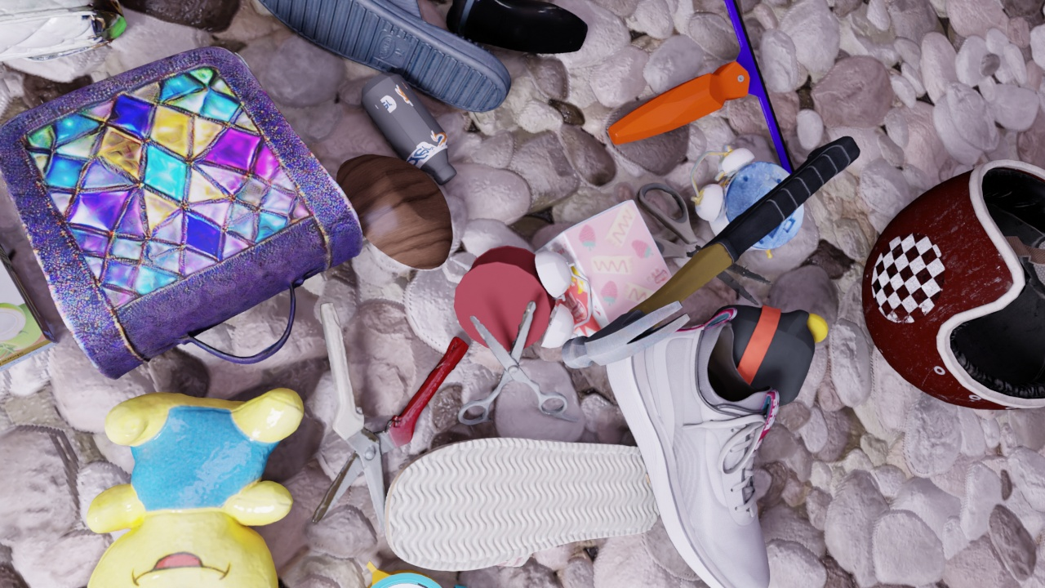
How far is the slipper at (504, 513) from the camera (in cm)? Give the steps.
Edges: (385, 516), (649, 480)
Real size across the view: about 23.2 cm
Size in pixels = sqrt((649 - 385)^2 + (516 - 480)^2) = 266 px
Focal length: about 750 px
Depth = focal length * real size / size in pixels = 750 * 23.2 / 266 = 65.4 cm
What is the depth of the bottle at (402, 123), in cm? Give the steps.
Edges: (371, 78), (449, 180)
Real size across the view: about 11.7 cm
Size in pixels = sqrt((449 - 371)^2 + (180 - 78)^2) = 128 px
Depth = focal length * real size / size in pixels = 750 * 11.7 / 128 = 68.6 cm
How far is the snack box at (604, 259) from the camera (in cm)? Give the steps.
Edges: (561, 301), (661, 252)
Real size across the view: about 10.1 cm
Size in pixels = sqrt((661 - 561)^2 + (301 - 252)^2) = 111 px
Depth = focal length * real size / size in pixels = 750 * 10.1 / 111 = 68.2 cm
